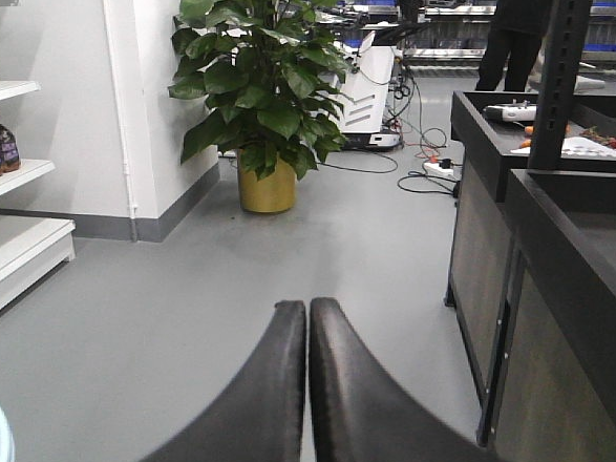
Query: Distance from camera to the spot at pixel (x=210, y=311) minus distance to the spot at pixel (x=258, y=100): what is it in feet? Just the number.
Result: -1.3
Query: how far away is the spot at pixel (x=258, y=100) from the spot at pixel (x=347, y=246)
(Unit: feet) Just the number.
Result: 2.5
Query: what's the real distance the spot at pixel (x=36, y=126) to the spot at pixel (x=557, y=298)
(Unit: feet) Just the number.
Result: 7.4
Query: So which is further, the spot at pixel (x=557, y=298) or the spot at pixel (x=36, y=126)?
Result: spot at pixel (x=36, y=126)
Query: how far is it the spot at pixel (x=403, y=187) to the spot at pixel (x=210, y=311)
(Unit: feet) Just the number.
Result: 5.5
